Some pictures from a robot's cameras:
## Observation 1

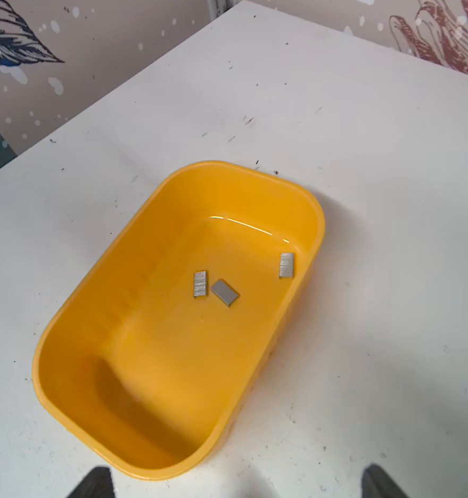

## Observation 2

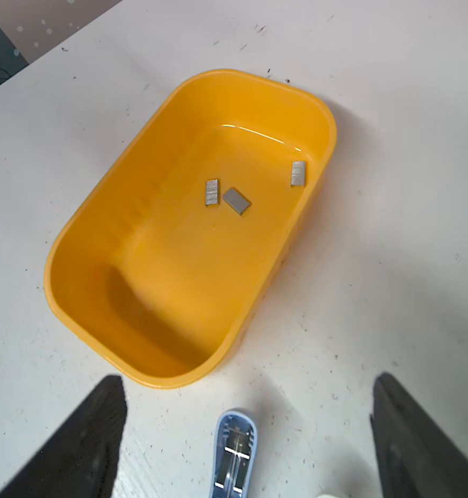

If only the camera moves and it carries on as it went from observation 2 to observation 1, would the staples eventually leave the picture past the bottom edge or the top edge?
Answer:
the bottom edge
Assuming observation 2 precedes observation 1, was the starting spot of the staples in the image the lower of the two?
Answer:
no
